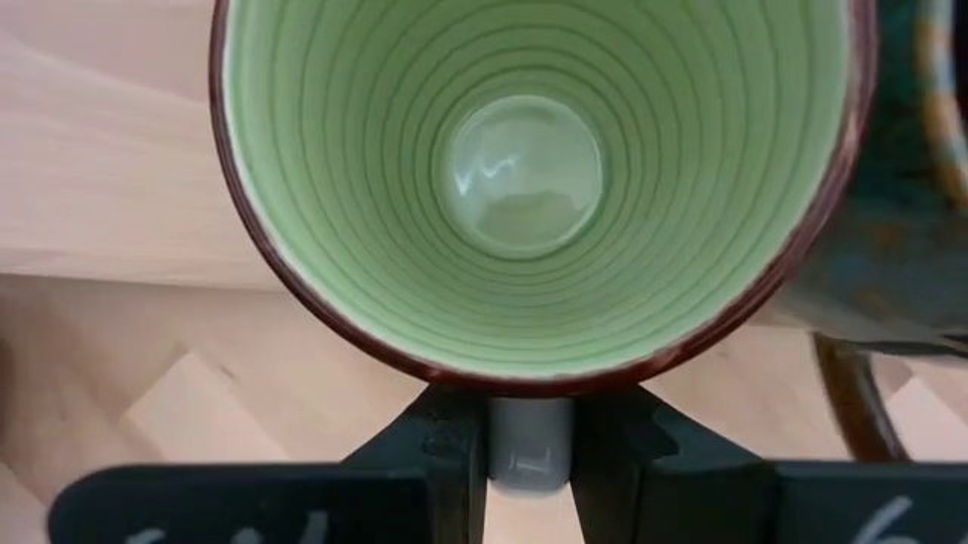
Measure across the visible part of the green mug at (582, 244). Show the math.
Real span ~ 7.5 cm
Edge pixels: (257, 244), (808, 244)
Span in pixels = 808 - 257 = 551 px
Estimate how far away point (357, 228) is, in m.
0.091
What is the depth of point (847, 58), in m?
0.061
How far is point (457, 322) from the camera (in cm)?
8.5
